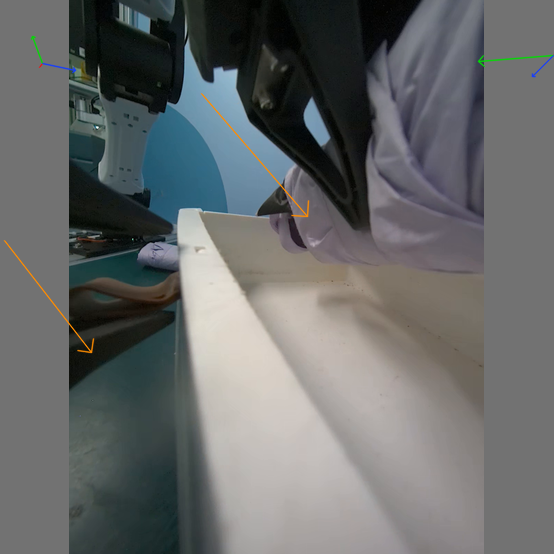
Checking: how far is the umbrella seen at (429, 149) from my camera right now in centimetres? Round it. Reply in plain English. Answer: 6 centimetres, roughly.
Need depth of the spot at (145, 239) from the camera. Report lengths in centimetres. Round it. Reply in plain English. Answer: 58 centimetres.
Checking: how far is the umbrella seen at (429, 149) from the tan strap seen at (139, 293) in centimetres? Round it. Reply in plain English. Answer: My estimate is 10 centimetres.
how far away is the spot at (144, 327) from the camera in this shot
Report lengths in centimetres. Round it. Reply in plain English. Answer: Depth: 8 centimetres.
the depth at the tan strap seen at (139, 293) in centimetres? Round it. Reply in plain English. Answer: That's 8 centimetres.
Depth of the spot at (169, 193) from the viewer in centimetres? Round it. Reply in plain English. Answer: 83 centimetres, roughly.
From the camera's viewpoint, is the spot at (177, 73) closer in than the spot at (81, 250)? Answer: Yes
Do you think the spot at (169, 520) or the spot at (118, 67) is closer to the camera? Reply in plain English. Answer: The nearer one is the spot at (169, 520).
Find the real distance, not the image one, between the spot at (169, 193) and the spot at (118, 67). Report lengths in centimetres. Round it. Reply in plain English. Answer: About 58 centimetres, straight-line.
